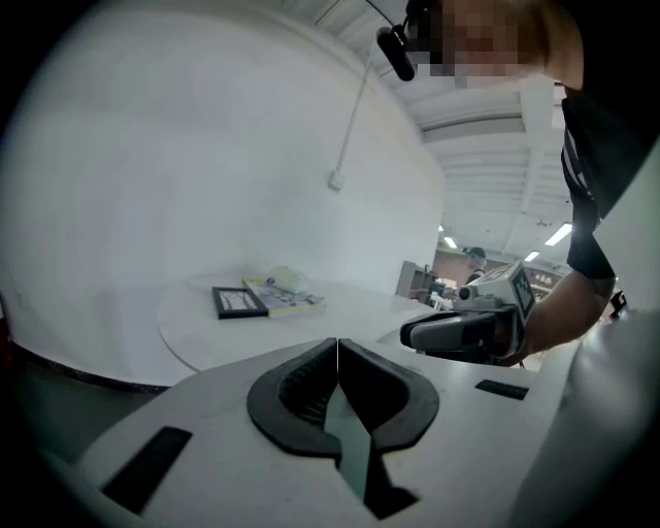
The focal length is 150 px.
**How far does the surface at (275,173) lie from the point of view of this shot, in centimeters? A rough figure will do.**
approximately 62 centimeters

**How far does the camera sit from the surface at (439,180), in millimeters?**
approximately 1808 millimeters

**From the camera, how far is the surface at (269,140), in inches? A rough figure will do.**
approximately 22 inches

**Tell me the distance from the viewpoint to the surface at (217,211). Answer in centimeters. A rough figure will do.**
approximately 51 centimeters

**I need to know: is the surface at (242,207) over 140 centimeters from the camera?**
no

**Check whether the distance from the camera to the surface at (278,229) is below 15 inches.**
no

